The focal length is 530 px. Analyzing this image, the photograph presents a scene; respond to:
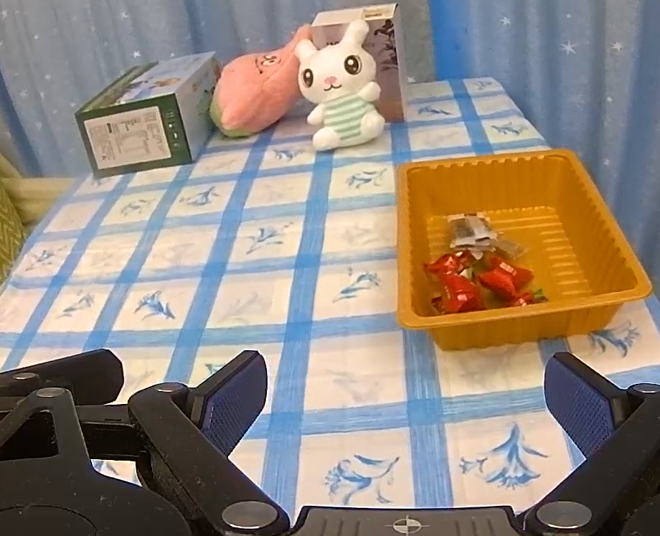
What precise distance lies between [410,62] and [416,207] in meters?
0.54

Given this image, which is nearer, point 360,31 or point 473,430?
point 473,430

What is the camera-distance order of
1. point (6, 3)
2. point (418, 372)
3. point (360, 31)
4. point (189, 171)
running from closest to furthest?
point (418, 372)
point (360, 31)
point (189, 171)
point (6, 3)

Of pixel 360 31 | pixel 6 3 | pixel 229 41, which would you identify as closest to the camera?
pixel 360 31

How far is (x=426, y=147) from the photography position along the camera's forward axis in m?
0.79

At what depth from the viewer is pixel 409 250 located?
0.50 meters

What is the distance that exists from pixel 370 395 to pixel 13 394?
0.36 metres

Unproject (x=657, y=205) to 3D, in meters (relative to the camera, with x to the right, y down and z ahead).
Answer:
(0.745, -0.136, 1.060)

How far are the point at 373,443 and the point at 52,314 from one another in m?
0.45

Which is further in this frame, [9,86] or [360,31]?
[9,86]

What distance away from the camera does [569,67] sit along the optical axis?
0.92 metres

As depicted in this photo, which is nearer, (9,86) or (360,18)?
(360,18)

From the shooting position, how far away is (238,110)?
0.87 meters

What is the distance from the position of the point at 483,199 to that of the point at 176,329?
1.269 ft

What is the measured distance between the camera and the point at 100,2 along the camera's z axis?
3.768 feet

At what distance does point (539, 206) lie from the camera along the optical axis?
0.62 m

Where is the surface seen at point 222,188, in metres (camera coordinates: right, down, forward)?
(-0.163, -0.117, 0.794)

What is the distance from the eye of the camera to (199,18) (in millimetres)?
1130

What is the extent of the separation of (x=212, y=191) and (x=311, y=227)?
0.21m

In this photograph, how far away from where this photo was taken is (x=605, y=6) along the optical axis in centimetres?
80.9

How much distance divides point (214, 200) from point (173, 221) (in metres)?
0.07

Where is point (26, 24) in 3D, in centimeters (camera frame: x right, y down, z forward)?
(-91.2, -67.4, 126.3)

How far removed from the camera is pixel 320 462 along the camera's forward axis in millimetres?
411
